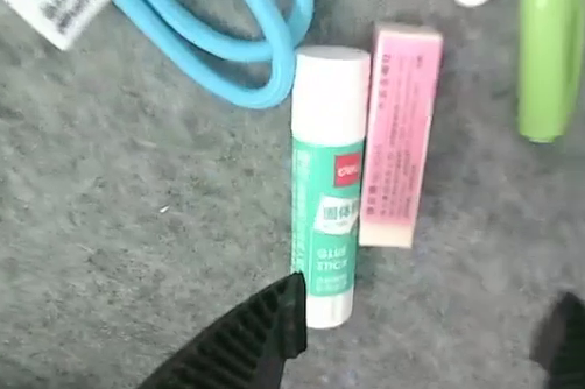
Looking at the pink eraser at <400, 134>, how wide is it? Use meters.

0.016 meters

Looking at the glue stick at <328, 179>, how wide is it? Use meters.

0.019 meters

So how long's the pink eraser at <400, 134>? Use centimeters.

6.0 centimeters

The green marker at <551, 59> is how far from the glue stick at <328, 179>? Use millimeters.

65 millimeters

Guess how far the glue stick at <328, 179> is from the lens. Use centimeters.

14.1 centimeters

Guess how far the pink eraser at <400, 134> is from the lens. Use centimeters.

13.9 centimeters

